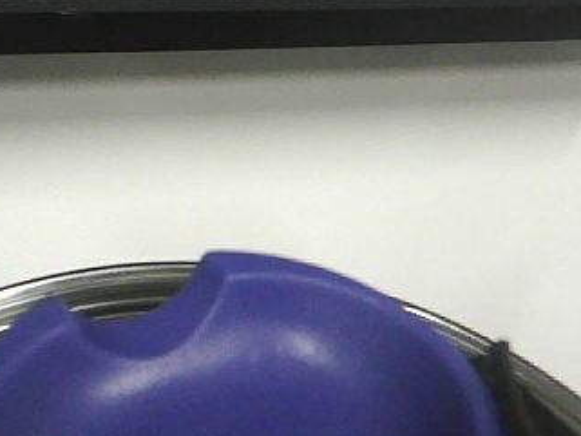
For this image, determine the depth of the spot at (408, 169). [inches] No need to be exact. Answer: 18 in, roughly.
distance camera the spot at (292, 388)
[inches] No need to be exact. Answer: Roughly 4 in from the viewpoint.
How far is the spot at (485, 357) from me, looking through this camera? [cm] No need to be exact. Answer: Roughly 10 cm from the viewpoint.
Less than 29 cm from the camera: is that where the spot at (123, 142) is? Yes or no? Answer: No
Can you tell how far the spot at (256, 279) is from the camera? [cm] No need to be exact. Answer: Estimated at 10 cm.
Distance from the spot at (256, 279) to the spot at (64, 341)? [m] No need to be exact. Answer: Roughly 0.02 m in a straight line.
